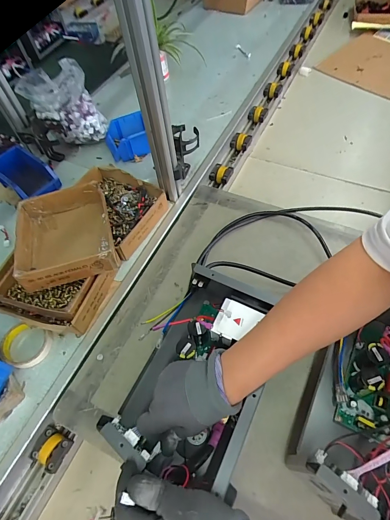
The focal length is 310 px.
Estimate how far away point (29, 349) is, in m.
0.564
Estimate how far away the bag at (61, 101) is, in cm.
79.6
